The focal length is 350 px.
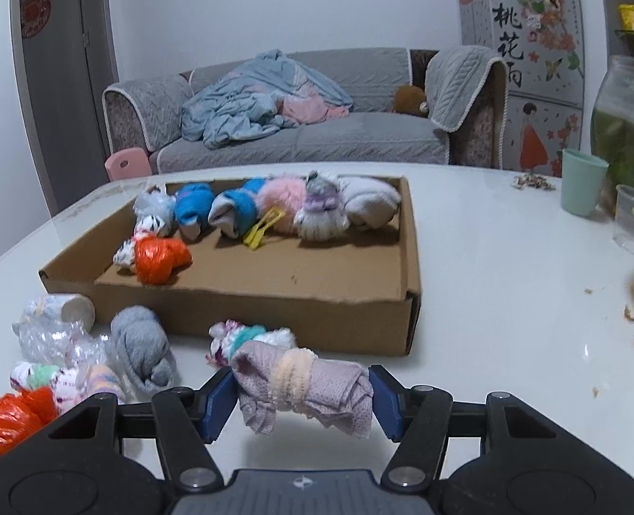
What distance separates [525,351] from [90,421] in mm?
244

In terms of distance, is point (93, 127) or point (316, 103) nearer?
point (316, 103)

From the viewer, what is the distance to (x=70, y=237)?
0.46m

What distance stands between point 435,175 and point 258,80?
127.3 centimetres

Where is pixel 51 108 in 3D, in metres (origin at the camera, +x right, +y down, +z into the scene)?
(-1.688, -1.029, 1.664)

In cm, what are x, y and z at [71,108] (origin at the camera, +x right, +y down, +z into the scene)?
(-153.7, -100.8, 171.2)

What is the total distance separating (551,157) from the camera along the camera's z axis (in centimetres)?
132.1

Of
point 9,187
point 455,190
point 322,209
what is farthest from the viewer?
point 9,187

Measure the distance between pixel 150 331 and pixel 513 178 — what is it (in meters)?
0.58

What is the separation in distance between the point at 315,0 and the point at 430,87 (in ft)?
2.70

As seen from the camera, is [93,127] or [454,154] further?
[93,127]

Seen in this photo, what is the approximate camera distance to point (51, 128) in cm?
172.3

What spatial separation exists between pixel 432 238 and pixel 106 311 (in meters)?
0.31

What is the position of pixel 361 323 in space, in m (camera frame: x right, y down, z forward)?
(0.026, 0.038, 0.201)

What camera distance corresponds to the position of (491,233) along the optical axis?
35.8 cm

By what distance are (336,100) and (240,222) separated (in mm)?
1473

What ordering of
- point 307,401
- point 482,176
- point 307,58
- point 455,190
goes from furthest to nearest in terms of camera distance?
point 307,58, point 482,176, point 455,190, point 307,401

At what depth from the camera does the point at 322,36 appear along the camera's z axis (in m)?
1.63

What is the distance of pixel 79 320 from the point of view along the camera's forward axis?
0.741 feet

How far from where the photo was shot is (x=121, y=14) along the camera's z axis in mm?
1576

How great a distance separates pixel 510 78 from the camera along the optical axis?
1194 mm

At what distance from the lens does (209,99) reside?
57.54 inches

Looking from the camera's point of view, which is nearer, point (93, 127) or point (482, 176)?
point (482, 176)
